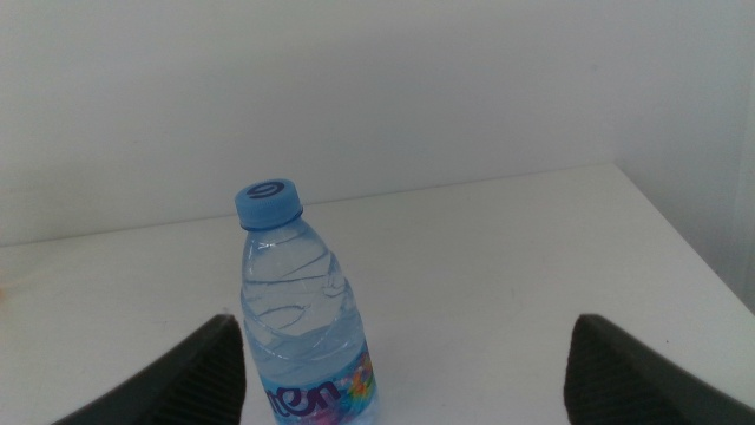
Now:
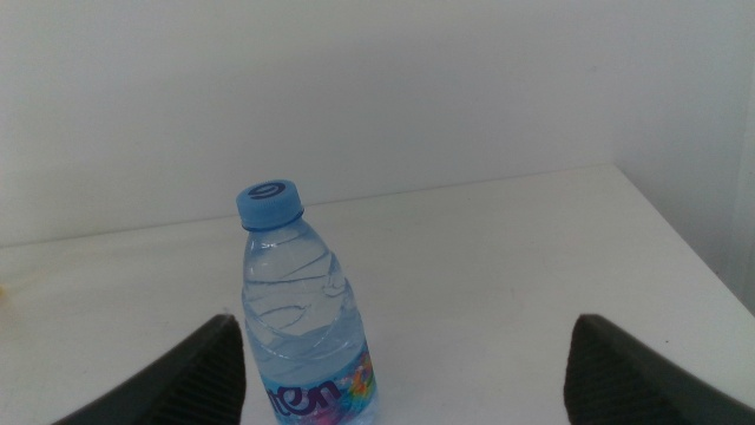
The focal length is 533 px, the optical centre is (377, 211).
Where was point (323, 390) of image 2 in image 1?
[323, 391]
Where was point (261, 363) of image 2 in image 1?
[260, 363]
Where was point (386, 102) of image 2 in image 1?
[385, 100]
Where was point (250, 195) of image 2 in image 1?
[249, 194]
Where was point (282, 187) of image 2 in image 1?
[281, 186]
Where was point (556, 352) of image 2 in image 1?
[556, 352]
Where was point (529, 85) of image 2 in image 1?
[529, 84]
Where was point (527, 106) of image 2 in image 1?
[527, 105]
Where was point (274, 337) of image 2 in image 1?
[273, 337]
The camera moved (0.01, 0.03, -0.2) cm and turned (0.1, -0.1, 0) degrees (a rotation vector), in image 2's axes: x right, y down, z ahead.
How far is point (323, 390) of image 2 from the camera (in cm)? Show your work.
Match in image 1: (323, 391)
Lens distortion: small
With the camera's turn undone = (323, 391) rotated by (-0.1, 0.1, 0) degrees = (324, 392)
Disparity in y = 392 - 390 = 2 px, too small to triangulate
Depth by eye: about 29.2 cm
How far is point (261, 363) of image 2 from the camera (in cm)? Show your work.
Match in image 1: (260, 363)
Lens distortion: small
With the camera's turn undone = (260, 363) rotated by (-0.1, 0.1, 0) degrees = (261, 364)
Disparity in y = 364 - 363 = 1 px, too small to triangulate
Depth by eye: about 29.2 cm
